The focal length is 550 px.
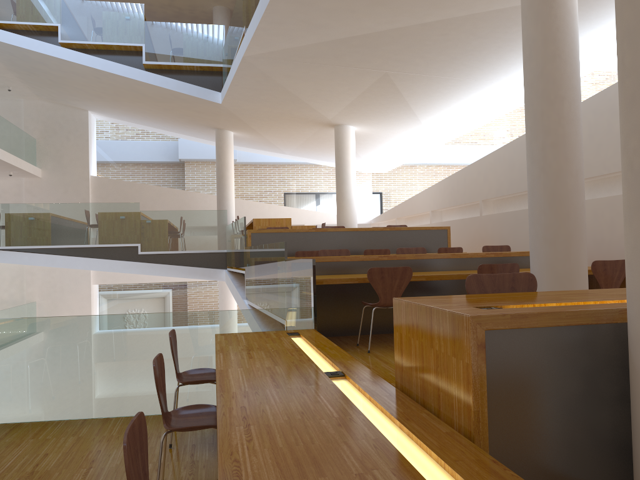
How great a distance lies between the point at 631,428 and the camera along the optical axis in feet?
6.02

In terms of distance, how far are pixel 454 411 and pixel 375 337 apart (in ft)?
11.3

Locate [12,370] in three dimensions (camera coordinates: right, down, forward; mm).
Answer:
(-2261, 964, 4079)

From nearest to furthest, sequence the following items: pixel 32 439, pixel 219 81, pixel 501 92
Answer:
pixel 32 439, pixel 501 92, pixel 219 81

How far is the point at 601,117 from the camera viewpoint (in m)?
6.40

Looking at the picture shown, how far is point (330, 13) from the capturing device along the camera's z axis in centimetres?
597

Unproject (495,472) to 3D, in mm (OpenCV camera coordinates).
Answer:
(457, 607, 1446)

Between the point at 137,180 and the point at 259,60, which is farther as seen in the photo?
the point at 137,180

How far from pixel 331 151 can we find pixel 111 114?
5.73 m

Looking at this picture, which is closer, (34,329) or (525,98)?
(34,329)

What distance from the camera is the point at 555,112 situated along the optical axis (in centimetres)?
432

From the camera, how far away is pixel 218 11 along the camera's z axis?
13.3 m

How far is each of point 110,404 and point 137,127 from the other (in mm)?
12037

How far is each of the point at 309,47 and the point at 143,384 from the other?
4.78 metres

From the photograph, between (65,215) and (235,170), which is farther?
(235,170)

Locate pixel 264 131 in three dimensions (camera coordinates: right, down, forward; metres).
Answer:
(-1.29, -2.49, 12.75)

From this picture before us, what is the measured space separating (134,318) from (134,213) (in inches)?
258

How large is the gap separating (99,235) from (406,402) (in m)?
9.18

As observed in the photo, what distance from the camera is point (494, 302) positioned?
2115mm

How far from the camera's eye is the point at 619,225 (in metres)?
6.15

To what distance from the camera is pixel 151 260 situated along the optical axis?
1060cm

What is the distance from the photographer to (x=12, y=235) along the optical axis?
9901 mm

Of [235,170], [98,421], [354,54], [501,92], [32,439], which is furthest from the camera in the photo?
[235,170]
